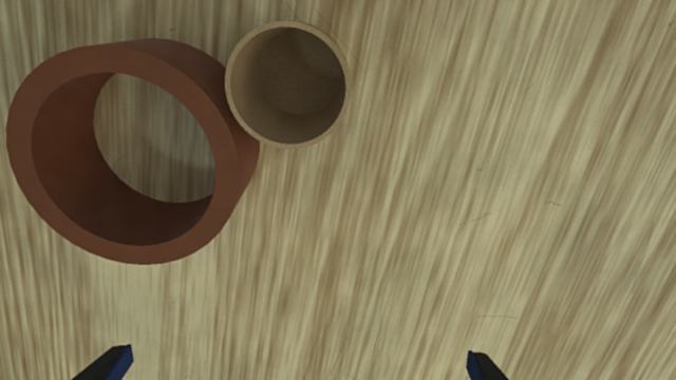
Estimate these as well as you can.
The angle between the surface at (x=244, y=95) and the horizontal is 88°.
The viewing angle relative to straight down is 22°.
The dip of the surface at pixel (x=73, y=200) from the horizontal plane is 90°.
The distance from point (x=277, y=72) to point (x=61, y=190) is 11.1 centimetres.
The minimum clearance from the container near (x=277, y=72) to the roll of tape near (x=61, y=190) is 0.5 centimetres.
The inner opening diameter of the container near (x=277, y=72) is 4.4 centimetres.
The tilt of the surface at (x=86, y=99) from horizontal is 90°.
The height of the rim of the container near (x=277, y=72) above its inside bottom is 4.5 centimetres.
